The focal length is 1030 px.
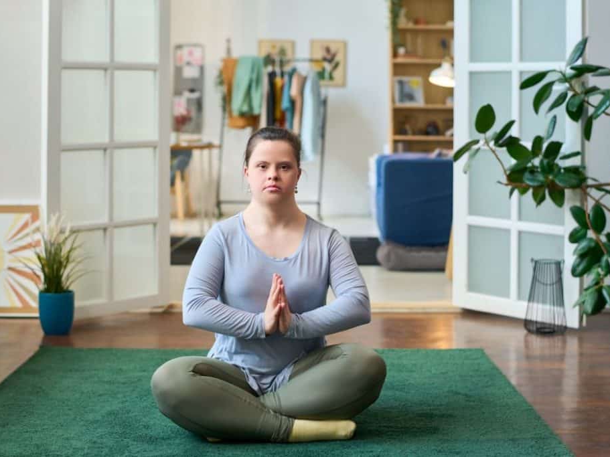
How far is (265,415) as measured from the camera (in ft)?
9.85

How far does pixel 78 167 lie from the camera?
5.01 m

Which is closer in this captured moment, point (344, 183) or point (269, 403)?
point (269, 403)

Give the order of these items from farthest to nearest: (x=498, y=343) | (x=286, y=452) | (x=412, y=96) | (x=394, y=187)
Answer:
1. (x=412, y=96)
2. (x=394, y=187)
3. (x=498, y=343)
4. (x=286, y=452)

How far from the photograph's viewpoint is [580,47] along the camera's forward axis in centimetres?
456

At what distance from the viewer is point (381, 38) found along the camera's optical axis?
414 inches

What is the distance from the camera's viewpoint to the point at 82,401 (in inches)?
140

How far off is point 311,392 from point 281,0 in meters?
7.92

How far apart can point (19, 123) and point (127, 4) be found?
81cm

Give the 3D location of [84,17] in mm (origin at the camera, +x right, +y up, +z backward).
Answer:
(-1072, 1026, -4989)

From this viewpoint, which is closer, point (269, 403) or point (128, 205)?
point (269, 403)

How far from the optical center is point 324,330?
9.84 feet

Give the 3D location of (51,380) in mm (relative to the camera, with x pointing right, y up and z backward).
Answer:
(-953, -571, -3849)

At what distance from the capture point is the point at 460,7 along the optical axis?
5228mm

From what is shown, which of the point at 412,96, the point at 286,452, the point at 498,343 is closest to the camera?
the point at 286,452

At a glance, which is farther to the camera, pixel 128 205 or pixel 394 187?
pixel 394 187

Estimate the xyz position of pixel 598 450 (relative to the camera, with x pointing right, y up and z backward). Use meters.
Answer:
(0.86, -0.65, -3.03)

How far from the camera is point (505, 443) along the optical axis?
9.97 ft

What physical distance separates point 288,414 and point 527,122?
2566 mm

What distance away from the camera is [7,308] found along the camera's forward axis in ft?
16.7

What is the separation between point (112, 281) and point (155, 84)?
1024 mm

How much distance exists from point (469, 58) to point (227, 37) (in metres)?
5.46

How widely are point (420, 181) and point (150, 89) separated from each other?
2.42 m
